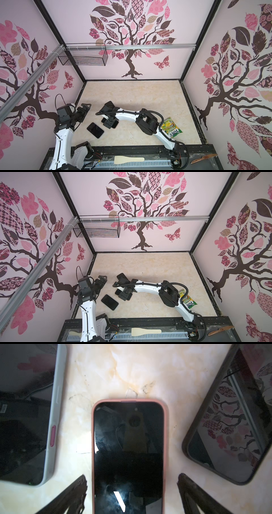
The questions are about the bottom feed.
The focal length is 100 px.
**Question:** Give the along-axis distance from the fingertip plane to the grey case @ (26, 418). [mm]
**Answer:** 29

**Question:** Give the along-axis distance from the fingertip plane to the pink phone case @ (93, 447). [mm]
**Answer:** 15

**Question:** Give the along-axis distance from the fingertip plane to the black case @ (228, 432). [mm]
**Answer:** 19

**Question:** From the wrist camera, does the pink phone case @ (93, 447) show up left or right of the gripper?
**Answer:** left

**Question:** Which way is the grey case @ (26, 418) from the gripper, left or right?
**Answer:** left

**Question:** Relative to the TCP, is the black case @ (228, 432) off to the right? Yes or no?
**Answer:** yes

